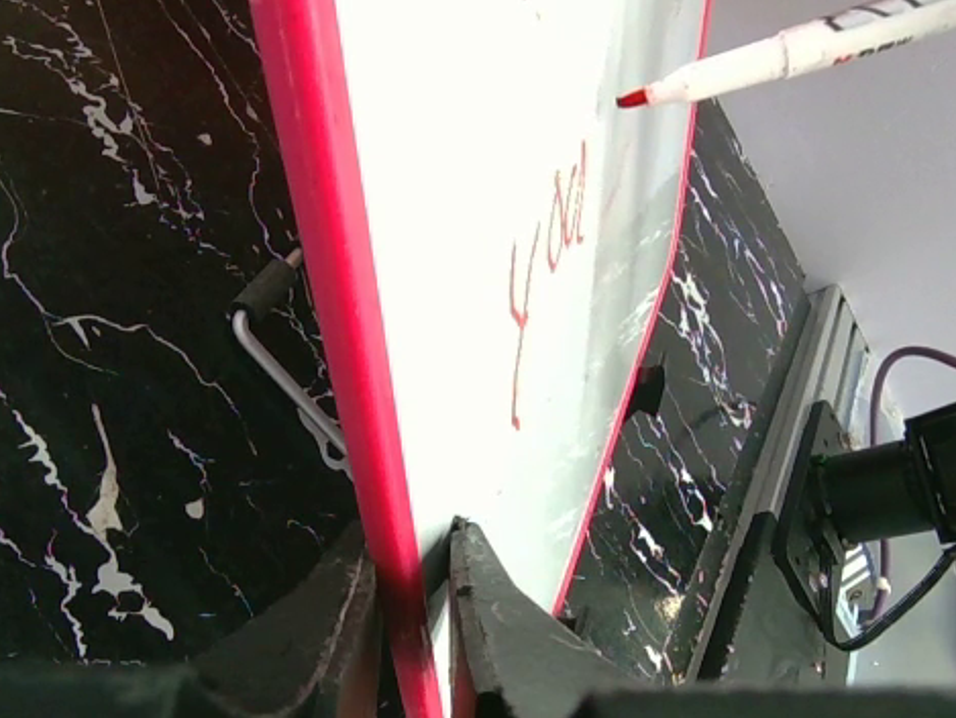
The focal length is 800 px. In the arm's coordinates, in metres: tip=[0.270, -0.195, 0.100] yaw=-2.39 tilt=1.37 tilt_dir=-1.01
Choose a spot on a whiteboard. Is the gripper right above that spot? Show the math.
Whiteboard: pixel (488, 290)
Spot straight below the gripper: (176, 617)
Gap right in the picture: about -0.013 m (as if seen from straight overhead; perspective puts the point's pixel right of the landing spot)
Gap up in the picture: about 0.034 m
Picture right, in the arm's axes = (cos(yaw), sin(yaw)) = (cos(-2.39), sin(-2.39)) = (-0.731, -0.683)
Picture up, in the arm's axes = (-sin(yaw), cos(yaw)) = (0.683, -0.731)
Move = gap right * picture right + gap up * picture up = -0.013 * (-0.731, -0.683) + 0.034 * (0.683, -0.731) = (0.033, -0.016) m
Target = tip + move = (0.270, -0.195) + (0.033, -0.016) = (0.303, -0.211) m
Length of the move = sqrt(0.033^2 + (-0.016)^2) = 0.037 m
Lined up (within 0.02 m)? 0.037 >= 0.02, so no
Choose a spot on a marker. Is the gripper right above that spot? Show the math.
Marker: pixel (950, 3)
Spot straight below the gripper: (176, 617)
Gap right in the picture: about 0.052 m
Gap up in the picture: about 0.101 m
Picture right, in the arm's axes = (cos(yaw), sin(yaw)) = (cos(-2.39), sin(-2.39)) = (-0.731, -0.683)
Picture up, in the arm's axes = (-sin(yaw), cos(yaw)) = (0.683, -0.731)
Move = gap right * picture right + gap up * picture up = 0.052 * (-0.731, -0.683) + 0.101 * (0.683, -0.731) = (0.031, -0.109) m
Target = tip + move = (0.270, -0.195) + (0.031, -0.109) = (0.301, -0.304) m
Length of the move = sqrt(0.031^2 + (-0.109)^2) = 0.113 m
Lined up (within 0.02 m)? 0.113 >= 0.02, so no
